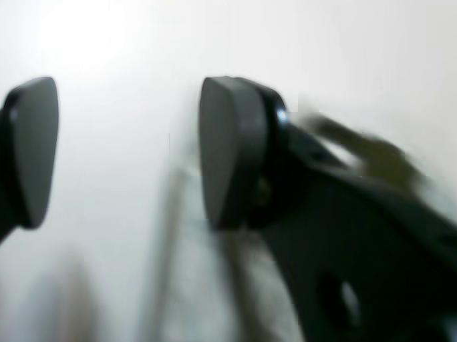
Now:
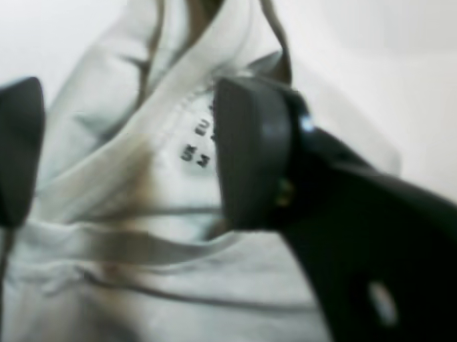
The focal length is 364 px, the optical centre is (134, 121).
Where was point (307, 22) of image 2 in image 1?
[300, 87]
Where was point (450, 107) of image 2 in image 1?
out of view
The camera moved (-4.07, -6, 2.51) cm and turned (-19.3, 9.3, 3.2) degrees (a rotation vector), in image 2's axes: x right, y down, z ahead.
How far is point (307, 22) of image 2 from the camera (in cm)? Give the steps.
Same point in image 1: (300, 87)
Lens distortion: small
Corrected for the turn = (300, 87) rotated by (19.3, -9.3, -3.2) degrees = (239, -48)
Parallax in y = -48 - 22 = -70 px
Pixels from centre = -48 - 121 = -169 px
Depth = (focal length × move down - pixels from centre × move ahead) / parallax = (364 × (-6) - (-169) × 2.51) / (-70) = (-2184 - (-424.19)) / (-70) = -1759.81 / (-70) = 25.1 cm
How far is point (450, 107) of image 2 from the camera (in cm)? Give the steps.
Same point in image 1: out of view, so can't triangulate
Estimated depth ≈ 34.8 cm
